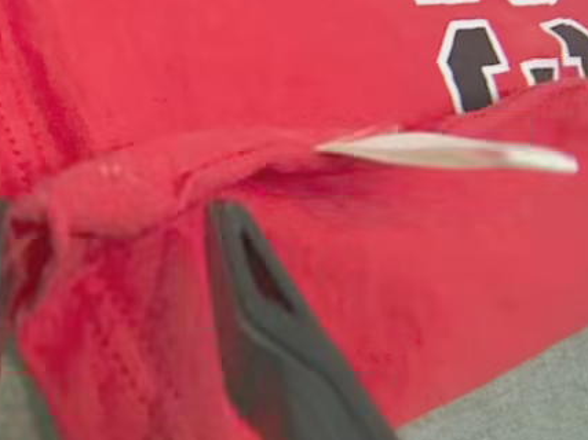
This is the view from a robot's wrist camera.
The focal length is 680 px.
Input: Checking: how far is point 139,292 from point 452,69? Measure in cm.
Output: 12 centimeters.
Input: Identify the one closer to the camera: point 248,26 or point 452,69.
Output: Point 248,26.
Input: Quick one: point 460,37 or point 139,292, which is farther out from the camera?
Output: Point 460,37.
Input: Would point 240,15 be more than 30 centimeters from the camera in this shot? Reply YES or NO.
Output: NO.
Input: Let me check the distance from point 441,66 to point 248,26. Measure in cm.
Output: 6 centimeters.
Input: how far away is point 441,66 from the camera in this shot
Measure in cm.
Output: 20 centimeters.
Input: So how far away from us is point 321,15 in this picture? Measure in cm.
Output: 17 centimeters.
